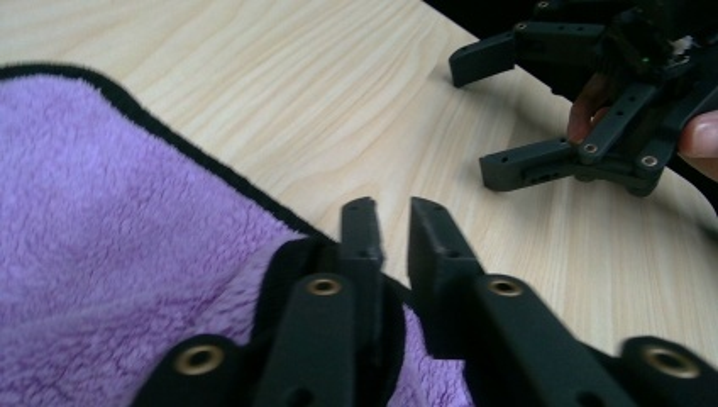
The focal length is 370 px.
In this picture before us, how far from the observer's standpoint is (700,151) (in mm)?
156

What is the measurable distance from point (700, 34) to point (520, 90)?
12.5 centimetres

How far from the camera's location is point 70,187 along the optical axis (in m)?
0.113

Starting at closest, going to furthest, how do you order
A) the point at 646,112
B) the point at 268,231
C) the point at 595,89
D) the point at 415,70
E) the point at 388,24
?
the point at 268,231, the point at 646,112, the point at 595,89, the point at 415,70, the point at 388,24

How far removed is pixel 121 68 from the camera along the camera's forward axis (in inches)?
5.97

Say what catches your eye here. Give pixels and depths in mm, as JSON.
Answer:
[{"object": "purple cloth", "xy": [109, 236], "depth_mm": 110}]

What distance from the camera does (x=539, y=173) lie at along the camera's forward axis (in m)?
0.178

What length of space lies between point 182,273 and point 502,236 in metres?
0.144

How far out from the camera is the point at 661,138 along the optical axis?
0.514ft

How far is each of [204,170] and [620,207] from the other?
25.3 cm

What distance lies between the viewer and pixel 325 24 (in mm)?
232

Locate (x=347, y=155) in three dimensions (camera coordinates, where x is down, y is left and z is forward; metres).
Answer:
(-0.023, 0.005, 0.174)

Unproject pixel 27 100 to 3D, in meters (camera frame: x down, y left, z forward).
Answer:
(-0.035, 0.112, 0.123)

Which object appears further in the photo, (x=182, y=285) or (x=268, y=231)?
(x=268, y=231)

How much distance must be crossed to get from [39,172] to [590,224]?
25.8 centimetres

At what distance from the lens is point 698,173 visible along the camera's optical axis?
0.986 feet

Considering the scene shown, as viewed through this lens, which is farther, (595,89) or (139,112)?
(595,89)

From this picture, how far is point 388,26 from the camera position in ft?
0.862
